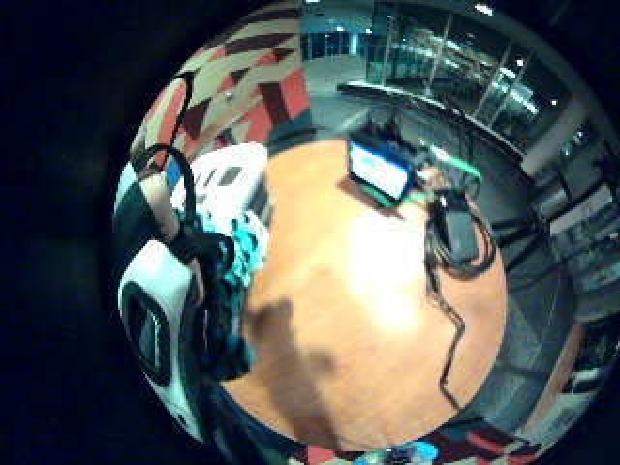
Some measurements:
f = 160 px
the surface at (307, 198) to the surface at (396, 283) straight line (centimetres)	24
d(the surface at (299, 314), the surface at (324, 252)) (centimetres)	12
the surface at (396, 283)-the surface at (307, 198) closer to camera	surface at (396, 283)
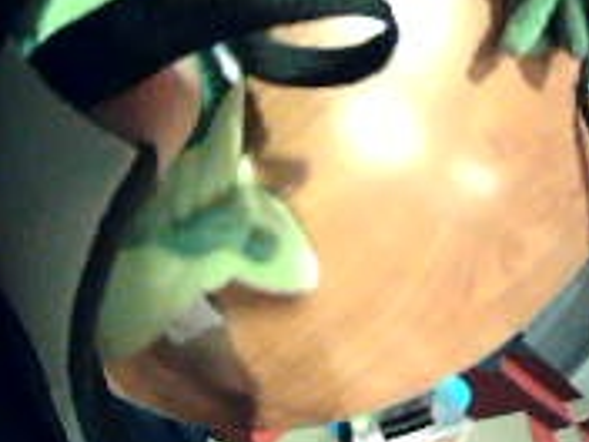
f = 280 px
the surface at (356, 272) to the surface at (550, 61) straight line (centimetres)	14
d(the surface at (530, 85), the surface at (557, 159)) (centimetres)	4
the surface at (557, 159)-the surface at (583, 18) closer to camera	surface at (583, 18)
